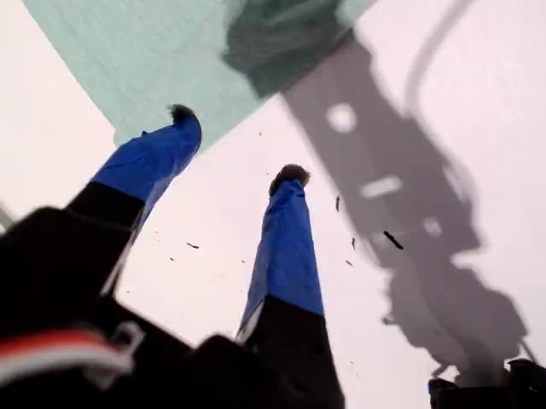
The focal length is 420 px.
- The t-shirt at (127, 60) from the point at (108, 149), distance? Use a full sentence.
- A string stretched from the t-shirt at (127, 60) to the point at (108, 149) would measure 80 mm.
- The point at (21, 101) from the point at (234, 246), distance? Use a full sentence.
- A string stretched from the point at (21, 101) to the point at (234, 246) would measure 185 mm.
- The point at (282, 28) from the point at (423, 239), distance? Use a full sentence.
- A string stretched from the point at (282, 28) to the point at (423, 239) would measure 132 mm.
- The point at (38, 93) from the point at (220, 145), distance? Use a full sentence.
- A string stretched from the point at (38, 93) to the point at (220, 145) would measure 140 mm.
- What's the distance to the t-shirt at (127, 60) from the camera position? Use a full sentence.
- The t-shirt at (127, 60) has a depth from the camera of 238 mm.
